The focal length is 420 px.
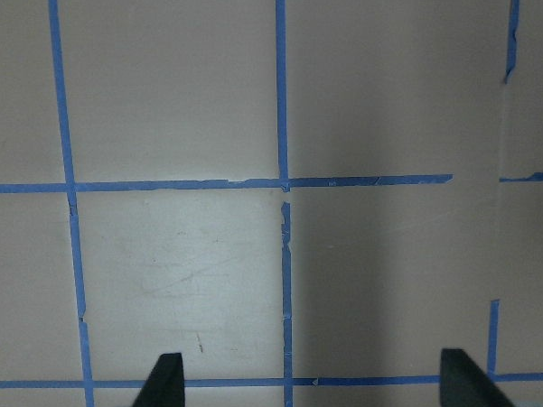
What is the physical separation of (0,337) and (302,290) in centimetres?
36.6

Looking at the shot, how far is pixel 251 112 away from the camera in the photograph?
0.459 meters

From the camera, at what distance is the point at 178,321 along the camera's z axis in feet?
1.625

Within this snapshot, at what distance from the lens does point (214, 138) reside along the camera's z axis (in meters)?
0.464

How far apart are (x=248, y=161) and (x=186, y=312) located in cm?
19.2

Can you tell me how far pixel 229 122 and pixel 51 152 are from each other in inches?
7.94

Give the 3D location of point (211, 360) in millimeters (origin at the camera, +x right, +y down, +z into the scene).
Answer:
(-71, 189, 501)

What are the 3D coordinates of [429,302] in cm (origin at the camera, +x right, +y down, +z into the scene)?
(18.4, 11.6, 48.5)

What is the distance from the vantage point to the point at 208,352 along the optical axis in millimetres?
500

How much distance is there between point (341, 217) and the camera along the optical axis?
0.473 m

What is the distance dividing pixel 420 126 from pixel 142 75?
30.7cm

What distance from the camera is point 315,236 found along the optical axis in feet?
1.565

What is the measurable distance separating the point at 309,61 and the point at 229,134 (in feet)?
0.380

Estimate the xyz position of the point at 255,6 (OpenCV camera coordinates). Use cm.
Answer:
(-1.7, -20.7, 44.3)

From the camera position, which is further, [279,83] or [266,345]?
[266,345]

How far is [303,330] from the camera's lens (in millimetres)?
493

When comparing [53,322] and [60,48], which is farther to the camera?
[53,322]

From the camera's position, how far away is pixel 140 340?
1.639 ft

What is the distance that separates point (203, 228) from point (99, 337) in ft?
0.606

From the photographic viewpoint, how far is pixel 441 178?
46.4 cm
